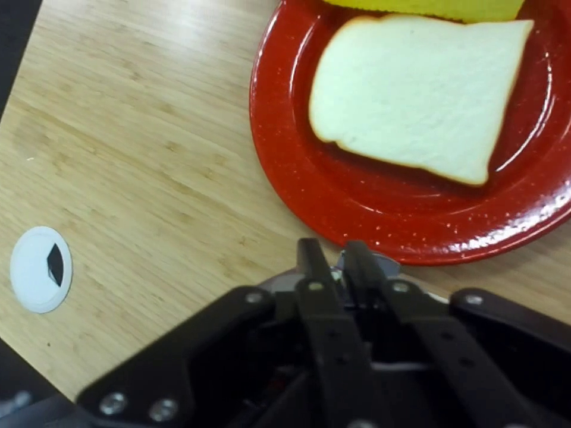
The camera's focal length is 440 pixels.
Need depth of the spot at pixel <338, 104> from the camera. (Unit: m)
About 0.331 m.
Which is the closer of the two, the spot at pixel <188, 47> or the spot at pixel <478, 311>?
The spot at pixel <478, 311>.
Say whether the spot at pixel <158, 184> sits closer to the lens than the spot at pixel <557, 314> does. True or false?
False.
